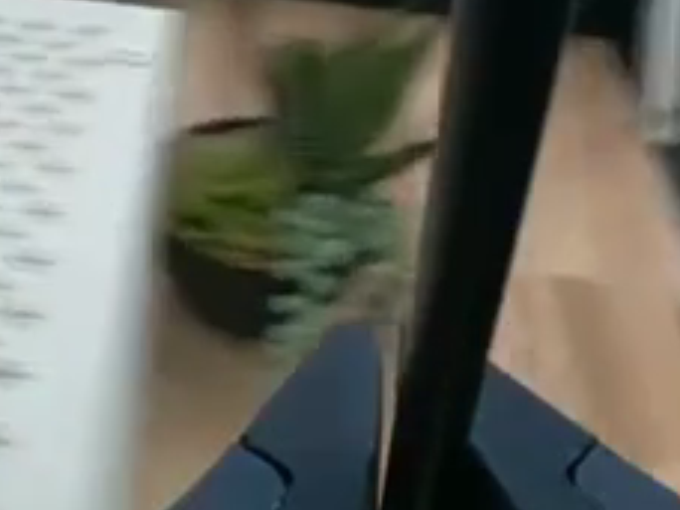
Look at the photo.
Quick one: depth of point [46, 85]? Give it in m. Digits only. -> 0.27
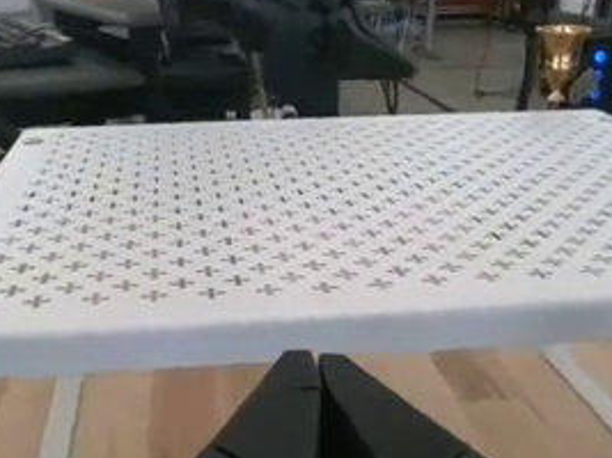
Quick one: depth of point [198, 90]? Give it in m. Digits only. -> 0.72
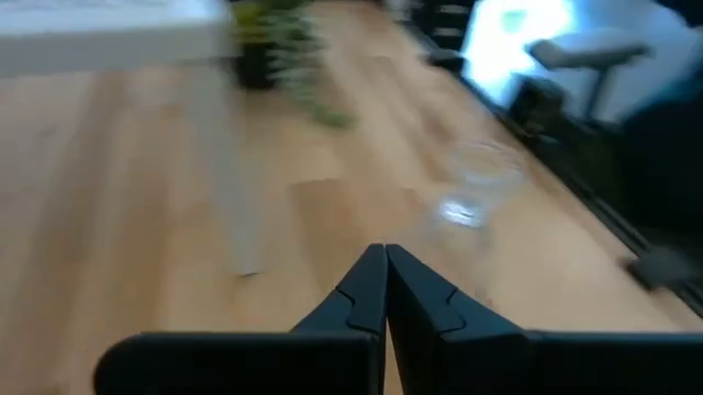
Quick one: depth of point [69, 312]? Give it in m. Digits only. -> 0.21
